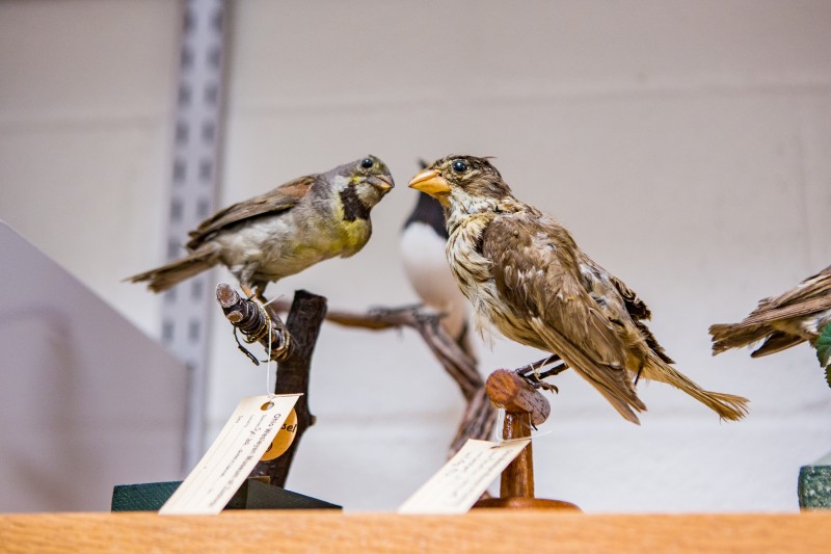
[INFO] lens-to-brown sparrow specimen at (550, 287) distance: 560 millimeters.
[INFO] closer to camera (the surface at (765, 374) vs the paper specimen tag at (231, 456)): The paper specimen tag at (231, 456).
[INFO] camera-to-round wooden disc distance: 527 millimeters.
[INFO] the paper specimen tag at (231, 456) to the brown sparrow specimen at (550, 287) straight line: 143 millimeters.
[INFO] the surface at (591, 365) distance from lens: 548 millimeters.
